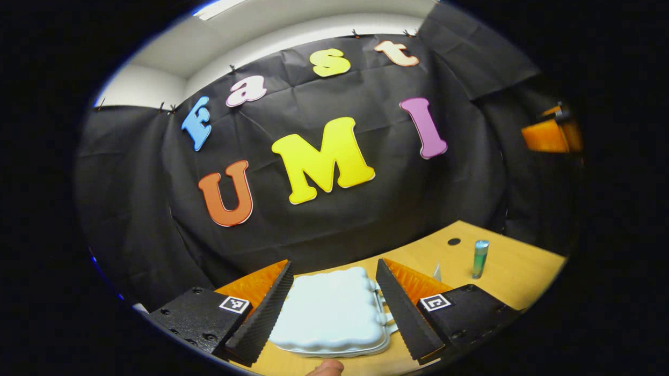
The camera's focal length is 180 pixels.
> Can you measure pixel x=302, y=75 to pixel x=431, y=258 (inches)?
Going straight from pixel x=302, y=75 to pixel x=431, y=258 covers 39.7 inches.
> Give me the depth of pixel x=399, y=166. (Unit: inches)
Pixel x=399, y=166 lies at roughly 23.6 inches from the camera.
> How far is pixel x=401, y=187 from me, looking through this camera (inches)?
The range from the camera to pixel x=401, y=187 is 23.7 inches.
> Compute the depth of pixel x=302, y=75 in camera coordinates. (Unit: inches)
Pixel x=302, y=75 has a depth from the camera of 24.8 inches.
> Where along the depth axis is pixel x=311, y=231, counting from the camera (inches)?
The distance between the lens and pixel x=311, y=231 is 24.7 inches.
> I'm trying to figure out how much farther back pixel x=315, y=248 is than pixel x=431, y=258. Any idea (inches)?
The difference in camera distance, pixel x=315, y=248 minus pixel x=431, y=258, is 6.6 inches.
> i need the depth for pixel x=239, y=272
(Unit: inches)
Pixel x=239, y=272 is at a depth of 25.5 inches.
